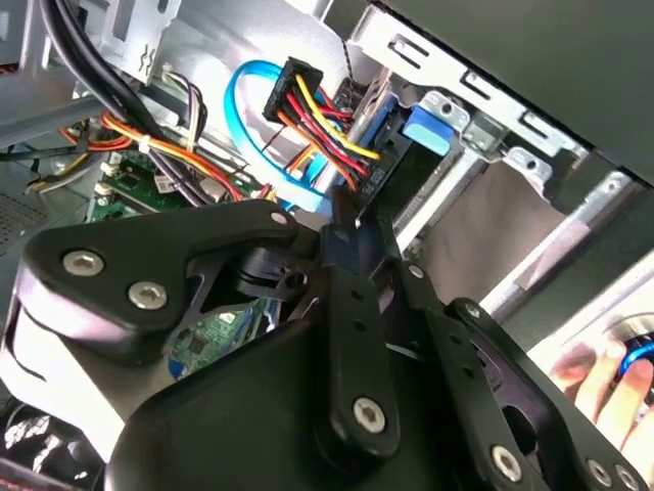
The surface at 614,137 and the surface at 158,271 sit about 129 mm from each other.
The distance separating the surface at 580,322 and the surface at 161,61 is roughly 406 mm.
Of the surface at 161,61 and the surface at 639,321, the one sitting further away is the surface at 639,321.
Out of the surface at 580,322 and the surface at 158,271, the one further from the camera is the surface at 580,322.
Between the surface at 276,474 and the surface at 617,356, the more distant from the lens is the surface at 617,356.
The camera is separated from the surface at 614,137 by 117 mm.
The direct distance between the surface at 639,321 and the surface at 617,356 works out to 37 mm.
